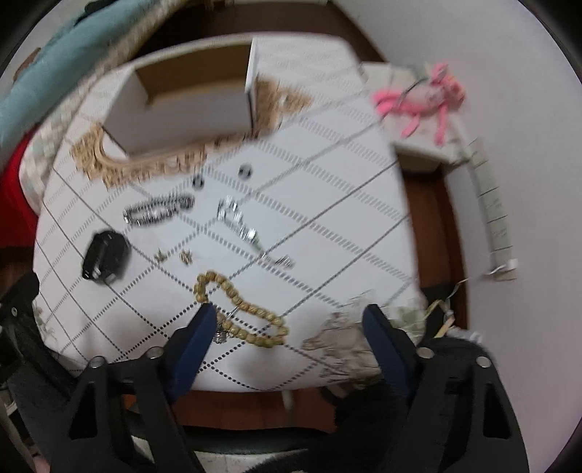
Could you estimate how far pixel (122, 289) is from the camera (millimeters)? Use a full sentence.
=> Relative to the camera, pixel (122, 289) sits at a depth of 199 mm.
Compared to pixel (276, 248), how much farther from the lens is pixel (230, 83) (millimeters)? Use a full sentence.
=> The distance from the camera to pixel (230, 83) minus the distance to pixel (276, 248) comes out to 36 mm.
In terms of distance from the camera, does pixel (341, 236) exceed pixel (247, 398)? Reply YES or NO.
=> NO
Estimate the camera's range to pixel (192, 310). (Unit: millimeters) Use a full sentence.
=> The estimated depth of pixel (192, 310) from the camera is 201 mm.
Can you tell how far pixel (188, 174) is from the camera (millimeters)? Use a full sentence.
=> The range from the camera to pixel (188, 174) is 228 mm.
